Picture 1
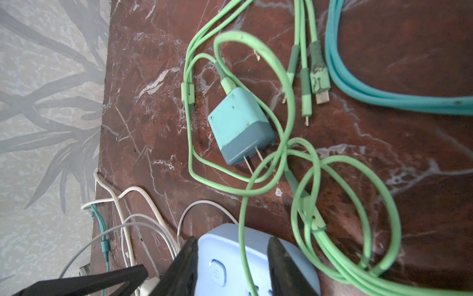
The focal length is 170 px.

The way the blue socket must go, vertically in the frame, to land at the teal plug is up.
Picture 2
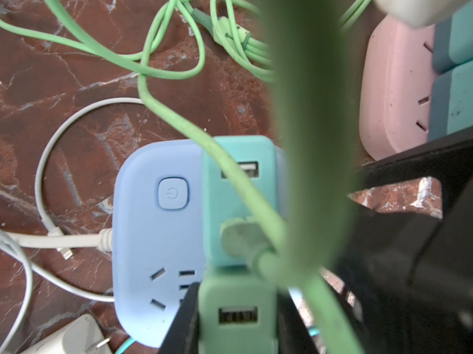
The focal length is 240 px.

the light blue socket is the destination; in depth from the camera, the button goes closer
